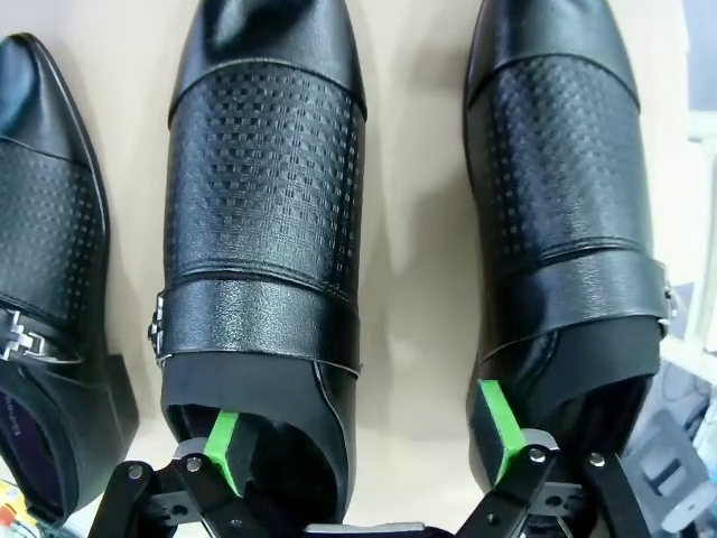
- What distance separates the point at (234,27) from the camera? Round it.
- approx. 13 centimetres
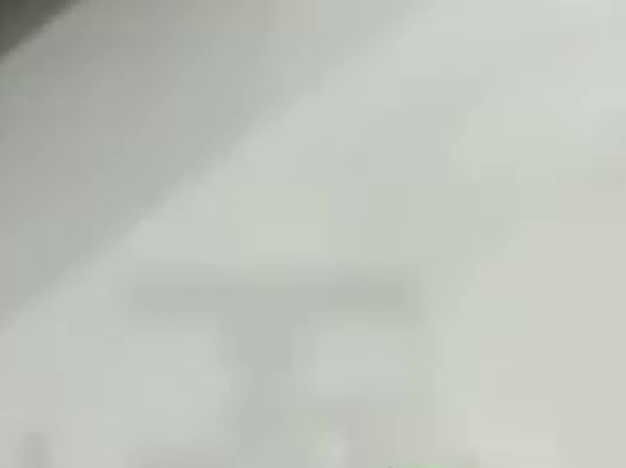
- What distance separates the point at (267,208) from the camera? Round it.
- approx. 25 centimetres
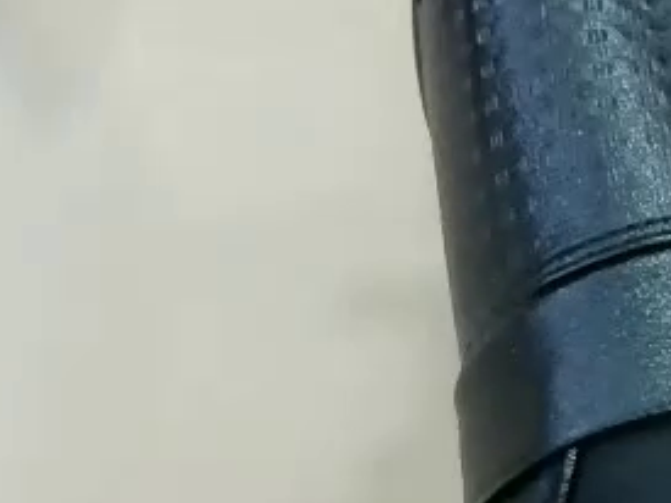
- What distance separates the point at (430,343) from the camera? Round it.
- approx. 33 centimetres
